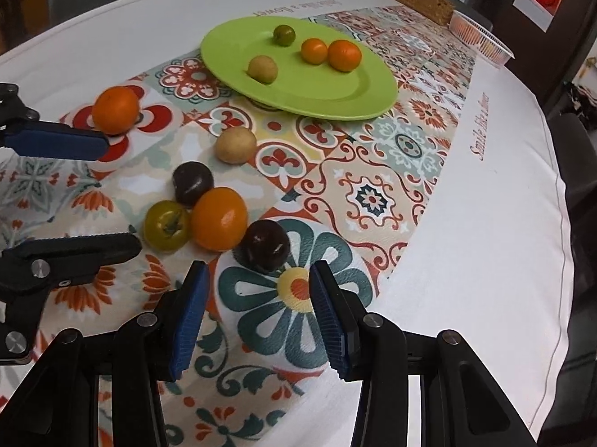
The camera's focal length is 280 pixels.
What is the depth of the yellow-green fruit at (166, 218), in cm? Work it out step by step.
True span ≈ 2.9 cm
Edges: (166, 200), (166, 252)
Span in the image = 252 − 200 = 52 px
Distance = focal length × true span ÷ span in the image = 280 × 2.9 ÷ 52 = 15.6 cm
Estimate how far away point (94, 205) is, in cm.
16.6
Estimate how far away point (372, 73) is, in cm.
28.6
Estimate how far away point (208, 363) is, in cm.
12.6
